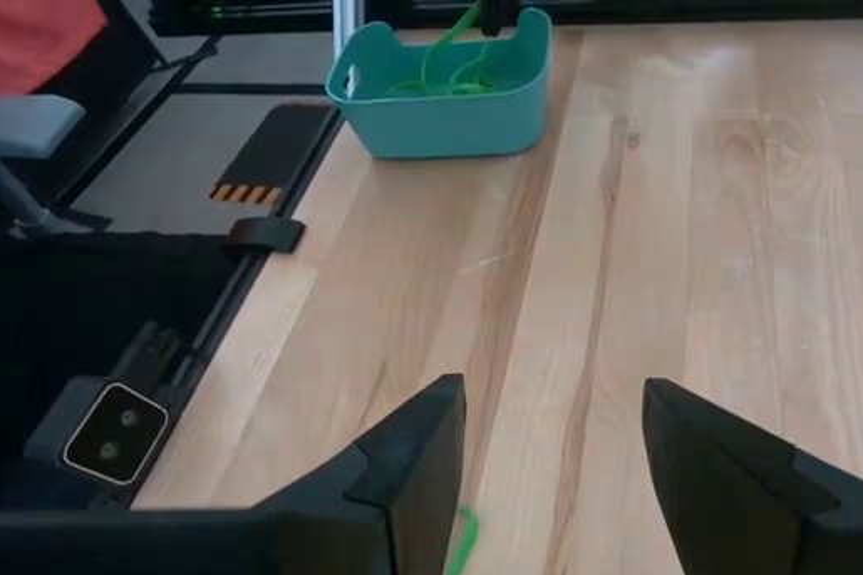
how far sideways is the green-filled teal basket located at (439, 101) from the tool tip
[millimeters] -> Estimate: 55 millimeters to the left.
How far past the fingertips, in the pointing direction, is the green-filled teal basket located at (439, 101), in millimeters? -> Looks like 277 millimeters.
up or down, tool frame, gripper line to the green-filled teal basket located at (439, 101), how far
[millimeters] -> 56 millimeters up in the tool frame.
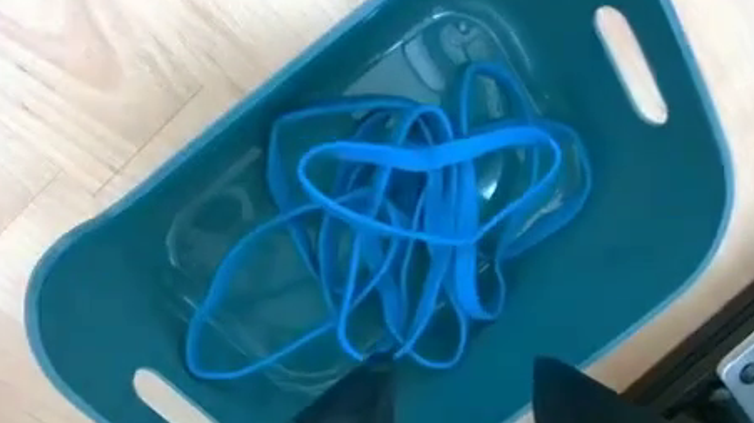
how far sideways is the teal basket located at (116, 296) from the tool tip
[millimeters] -> Estimate: 89 millimeters to the left.
How far past the fingertips, in the pointing direction, is the teal basket located at (116, 296), in millimeters? -> Looks like 33 millimeters.
up or down, tool frame, gripper line to the teal basket located at (116, 296), how far
[millimeters] -> 3 millimeters up in the tool frame.
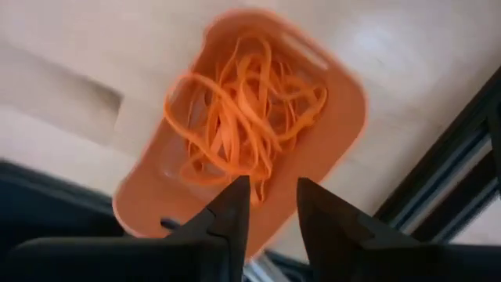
how far sideways is the orange basket located at (333, 149) from the tool tip
[millimeters] -> Estimate: 39 millimeters to the right.
How far past the fingertips, in the pointing direction, is the orange basket located at (333, 149), in millimeters? -> Looks like 48 millimeters.
